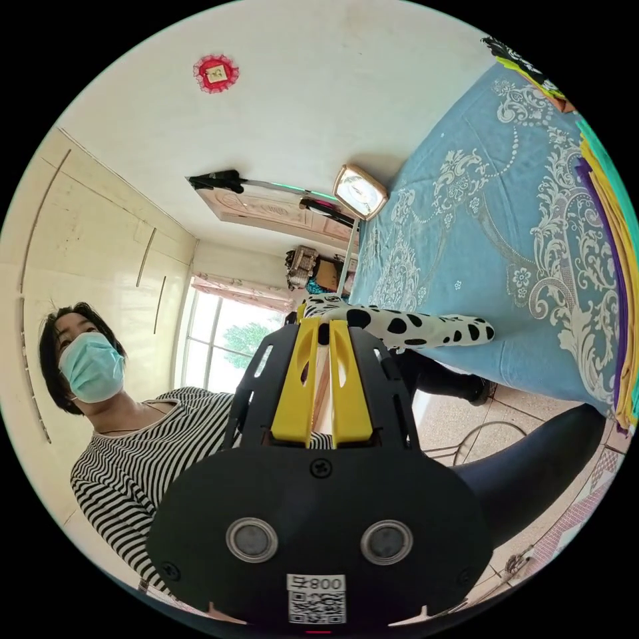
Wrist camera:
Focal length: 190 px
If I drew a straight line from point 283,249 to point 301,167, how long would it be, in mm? around 2320 mm
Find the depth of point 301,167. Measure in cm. around 119 cm
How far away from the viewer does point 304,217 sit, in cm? around 216 cm
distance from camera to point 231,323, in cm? around 418 cm
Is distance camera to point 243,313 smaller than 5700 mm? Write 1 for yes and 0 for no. 1
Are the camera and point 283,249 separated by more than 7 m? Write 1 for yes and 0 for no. 0
